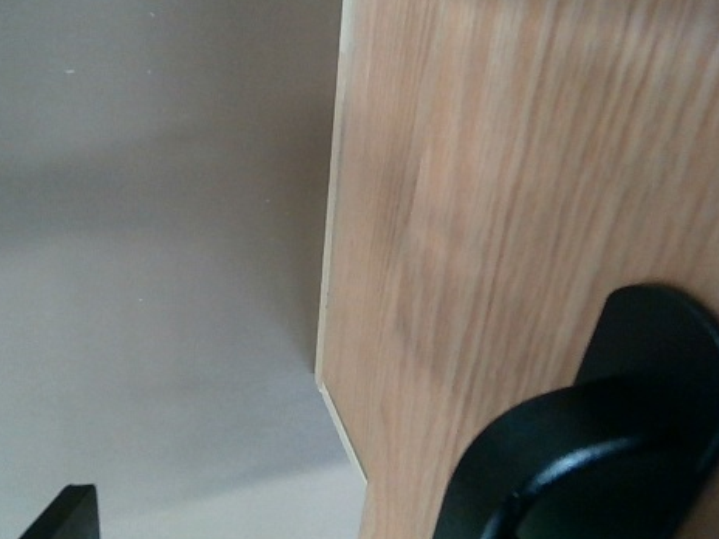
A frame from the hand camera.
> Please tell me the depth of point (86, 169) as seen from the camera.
Approx. 0.308 metres.
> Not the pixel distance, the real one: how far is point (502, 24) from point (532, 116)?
Approx. 0.031 metres.
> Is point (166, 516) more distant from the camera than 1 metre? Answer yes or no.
No.
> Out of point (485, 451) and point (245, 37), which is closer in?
Point (485, 451).
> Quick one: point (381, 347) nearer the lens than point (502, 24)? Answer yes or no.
No.
